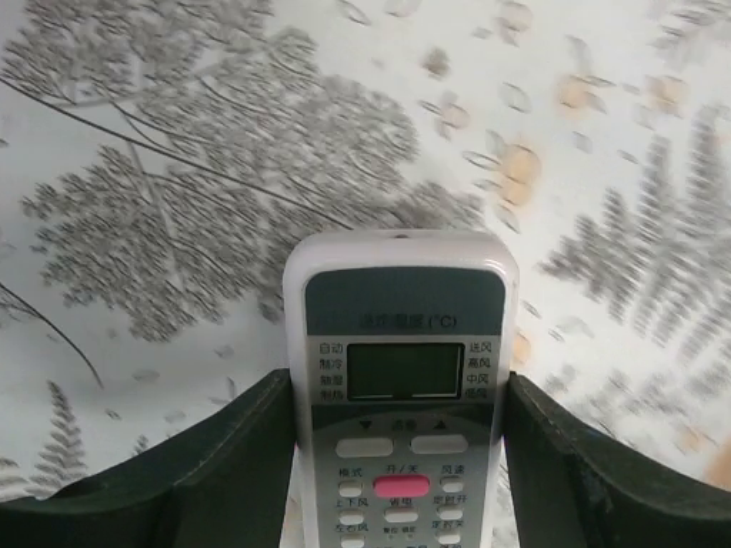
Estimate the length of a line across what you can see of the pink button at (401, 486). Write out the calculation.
Physical span ≈ 1.4 cm
Endpoints: (374, 486), (429, 486)
Span in pixels = 429 − 374 = 55 px
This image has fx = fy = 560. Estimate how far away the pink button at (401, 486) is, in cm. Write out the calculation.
Distance from the camera = focal length × physical span / span in pixels = 560 × 1.4 / 55 = 14.3 cm
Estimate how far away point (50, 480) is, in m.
0.154
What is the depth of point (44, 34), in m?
0.113
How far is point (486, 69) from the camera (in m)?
0.144
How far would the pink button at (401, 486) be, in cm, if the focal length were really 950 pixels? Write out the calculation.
Distance from the camera = focal length × physical span / span in pixels = 950 × 1.4 / 55 = 24.2 cm
